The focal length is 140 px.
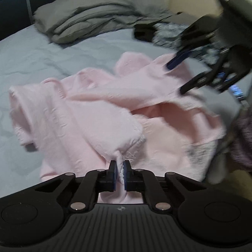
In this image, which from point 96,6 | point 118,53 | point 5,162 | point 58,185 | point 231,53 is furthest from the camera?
point 96,6

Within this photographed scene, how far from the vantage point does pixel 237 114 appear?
0.361 meters

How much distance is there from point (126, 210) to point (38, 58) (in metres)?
0.645

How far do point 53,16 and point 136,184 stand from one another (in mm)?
839

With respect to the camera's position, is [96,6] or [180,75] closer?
[180,75]

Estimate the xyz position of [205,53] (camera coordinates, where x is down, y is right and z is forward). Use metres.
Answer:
(-0.324, 0.353, 0.513)

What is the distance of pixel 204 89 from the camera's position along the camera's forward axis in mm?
407

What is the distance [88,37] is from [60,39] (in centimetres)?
14.6

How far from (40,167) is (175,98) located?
0.277 m

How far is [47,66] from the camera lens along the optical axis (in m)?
0.437

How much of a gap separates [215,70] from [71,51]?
53.6cm

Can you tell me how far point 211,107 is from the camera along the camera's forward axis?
36.2cm

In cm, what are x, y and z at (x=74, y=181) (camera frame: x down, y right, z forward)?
(3.4, -3.2, 8.1)

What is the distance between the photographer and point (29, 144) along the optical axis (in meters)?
0.265

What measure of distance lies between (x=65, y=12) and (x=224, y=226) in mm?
865

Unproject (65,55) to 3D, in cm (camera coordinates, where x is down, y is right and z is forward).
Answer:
(-27.8, -23.3, 48.8)

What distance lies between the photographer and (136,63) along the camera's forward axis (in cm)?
35.8

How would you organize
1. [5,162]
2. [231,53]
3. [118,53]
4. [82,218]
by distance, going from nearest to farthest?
[82,218] → [231,53] → [5,162] → [118,53]

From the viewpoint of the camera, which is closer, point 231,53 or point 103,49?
point 231,53

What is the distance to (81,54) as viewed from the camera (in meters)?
0.492

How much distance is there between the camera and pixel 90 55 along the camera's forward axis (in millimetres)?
488

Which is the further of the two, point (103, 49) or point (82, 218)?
point (103, 49)

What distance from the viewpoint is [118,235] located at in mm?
40
